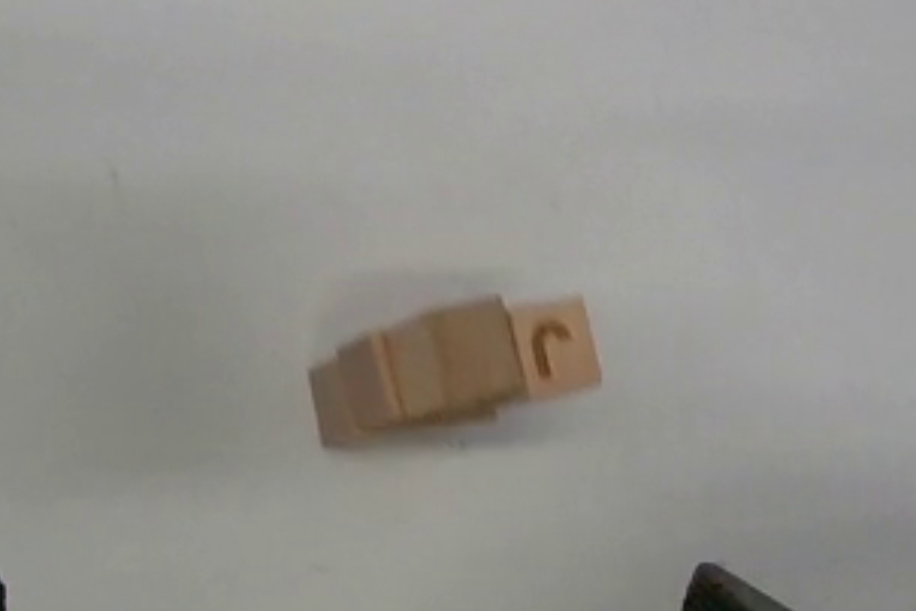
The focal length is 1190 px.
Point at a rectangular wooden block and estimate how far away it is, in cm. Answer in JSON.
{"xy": [554, 334], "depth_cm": 38.3}
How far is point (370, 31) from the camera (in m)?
0.471
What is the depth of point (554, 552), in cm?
47.8
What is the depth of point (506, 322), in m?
0.377
